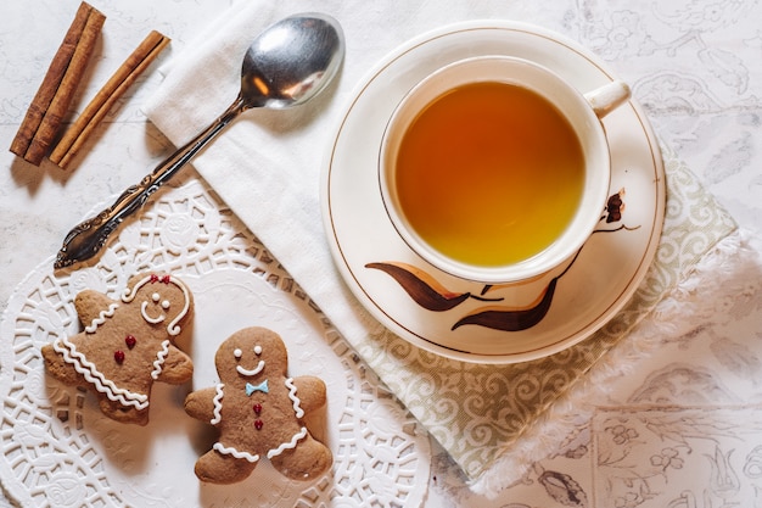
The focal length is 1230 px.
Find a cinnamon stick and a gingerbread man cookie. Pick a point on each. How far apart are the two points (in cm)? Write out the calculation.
Cinnamon stick: pixel (107, 98), depth ≈ 56.0 cm
Gingerbread man cookie: pixel (258, 412), depth ≈ 53.5 cm
Difference across the image ≈ 15.7 cm
Depth difference = 56.0 - 53.5 = 2.5 cm
Straight-line distance = √(difference across the image² + depth difference²) = √(15.7² + 2.5²) = 15.9 cm
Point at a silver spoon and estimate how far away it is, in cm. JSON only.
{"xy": [263, 84], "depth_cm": 54.3}
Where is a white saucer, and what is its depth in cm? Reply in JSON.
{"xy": [382, 243], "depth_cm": 51.9}
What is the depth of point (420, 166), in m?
0.509
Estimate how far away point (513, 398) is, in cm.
53.6
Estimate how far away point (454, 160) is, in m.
0.510
